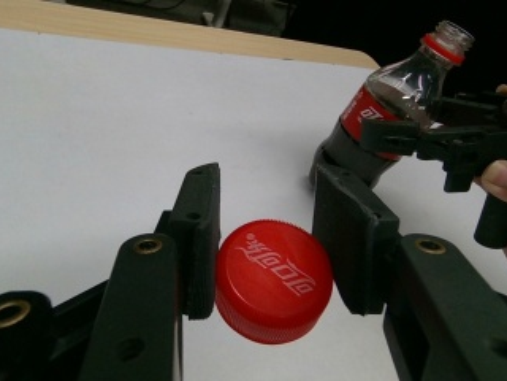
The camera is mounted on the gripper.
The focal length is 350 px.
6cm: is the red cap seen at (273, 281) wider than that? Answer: No.
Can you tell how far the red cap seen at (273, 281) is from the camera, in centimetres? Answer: Around 8.7cm.
